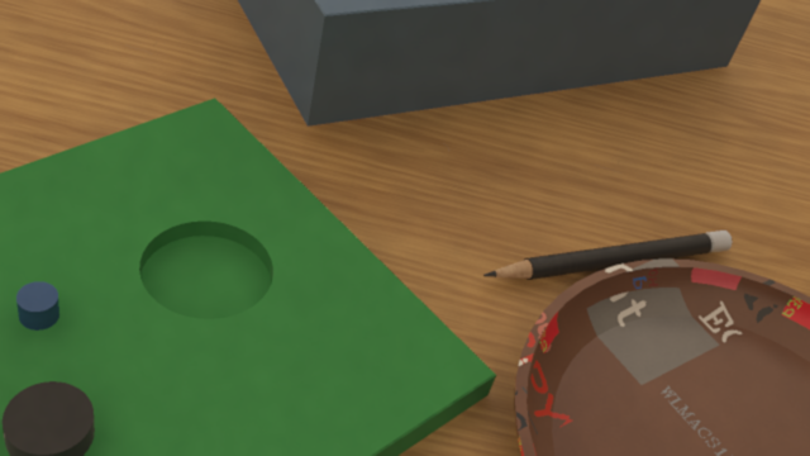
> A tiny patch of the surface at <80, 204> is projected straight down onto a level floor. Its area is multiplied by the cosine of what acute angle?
around 0°
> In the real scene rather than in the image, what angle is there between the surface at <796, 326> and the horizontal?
around 42°
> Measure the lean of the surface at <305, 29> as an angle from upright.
around 0°
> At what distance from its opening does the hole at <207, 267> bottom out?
around 6 mm
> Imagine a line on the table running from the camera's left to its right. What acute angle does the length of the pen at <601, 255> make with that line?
around 20°
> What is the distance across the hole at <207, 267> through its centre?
around 38 mm
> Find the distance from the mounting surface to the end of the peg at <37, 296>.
around 8 mm
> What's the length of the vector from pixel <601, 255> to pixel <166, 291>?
around 139 mm
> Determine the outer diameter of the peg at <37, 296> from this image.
around 10 mm
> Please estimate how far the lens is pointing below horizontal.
around 44°
